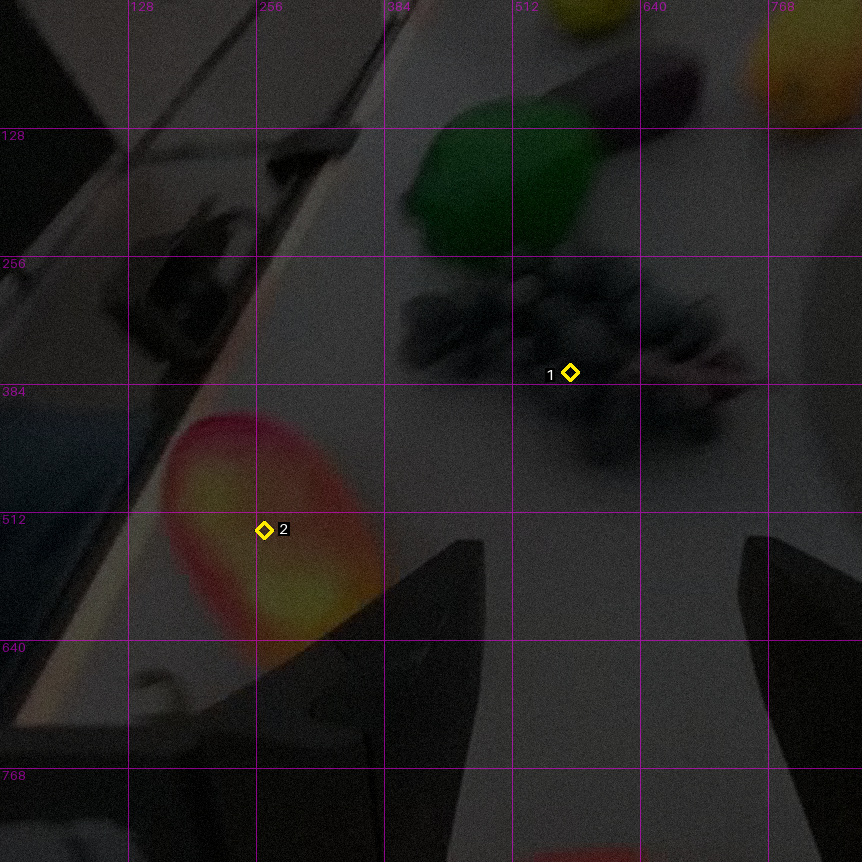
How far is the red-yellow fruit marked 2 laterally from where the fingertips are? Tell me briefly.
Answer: Estimate: 93 millimetres to the left.
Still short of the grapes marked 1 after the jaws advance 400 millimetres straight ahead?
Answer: nope
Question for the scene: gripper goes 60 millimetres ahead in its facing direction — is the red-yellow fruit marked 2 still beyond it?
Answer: yep
